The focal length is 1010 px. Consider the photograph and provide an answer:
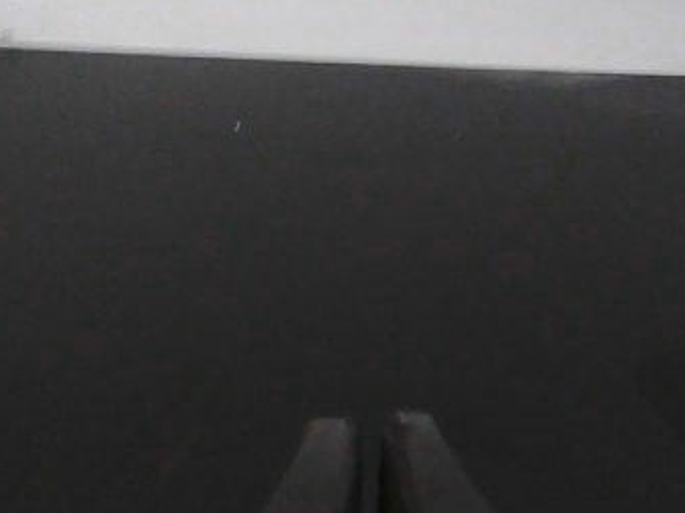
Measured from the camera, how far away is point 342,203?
0.630m

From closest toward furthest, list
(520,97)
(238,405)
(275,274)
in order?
(238,405)
(275,274)
(520,97)

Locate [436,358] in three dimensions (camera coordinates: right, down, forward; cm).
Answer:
(4.8, 5.2, 50.7)

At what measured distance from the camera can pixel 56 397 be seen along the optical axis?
19.13 inches

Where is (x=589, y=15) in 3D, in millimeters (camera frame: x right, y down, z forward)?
(193, -188, 773)

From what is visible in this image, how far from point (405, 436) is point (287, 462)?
346 millimetres

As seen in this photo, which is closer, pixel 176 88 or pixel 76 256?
pixel 76 256

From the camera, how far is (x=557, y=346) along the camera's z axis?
51.4 centimetres

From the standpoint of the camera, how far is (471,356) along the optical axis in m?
0.508

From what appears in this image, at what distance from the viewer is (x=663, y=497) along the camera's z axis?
432mm

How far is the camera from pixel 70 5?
0.820 metres

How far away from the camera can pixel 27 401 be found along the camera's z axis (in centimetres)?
48.3

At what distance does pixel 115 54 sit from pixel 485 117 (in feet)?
1.033

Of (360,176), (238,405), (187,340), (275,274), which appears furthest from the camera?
(360,176)

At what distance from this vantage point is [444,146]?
27.18 inches

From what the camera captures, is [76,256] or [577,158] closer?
[76,256]

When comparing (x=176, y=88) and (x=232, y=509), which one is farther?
(x=176, y=88)

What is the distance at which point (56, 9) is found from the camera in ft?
2.704

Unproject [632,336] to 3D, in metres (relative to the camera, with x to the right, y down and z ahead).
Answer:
(0.152, 0.042, 0.521)

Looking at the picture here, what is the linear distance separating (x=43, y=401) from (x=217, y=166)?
0.766 feet

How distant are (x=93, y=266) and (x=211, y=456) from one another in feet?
0.556

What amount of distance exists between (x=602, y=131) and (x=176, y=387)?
0.375 meters

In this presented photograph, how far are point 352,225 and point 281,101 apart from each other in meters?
0.179
